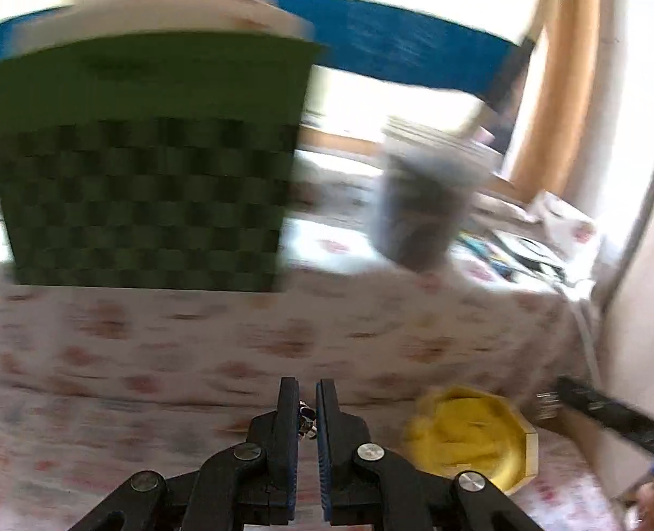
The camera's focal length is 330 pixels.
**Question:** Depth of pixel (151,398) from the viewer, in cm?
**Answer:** 23.6 cm

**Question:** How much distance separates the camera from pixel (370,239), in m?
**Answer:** 0.259 m

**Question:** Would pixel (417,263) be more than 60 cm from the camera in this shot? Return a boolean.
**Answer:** false

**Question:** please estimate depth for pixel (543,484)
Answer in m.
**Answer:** 0.237 m

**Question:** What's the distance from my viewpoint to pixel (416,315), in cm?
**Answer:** 24.6 cm

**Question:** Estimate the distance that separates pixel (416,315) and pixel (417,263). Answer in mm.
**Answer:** 40 mm

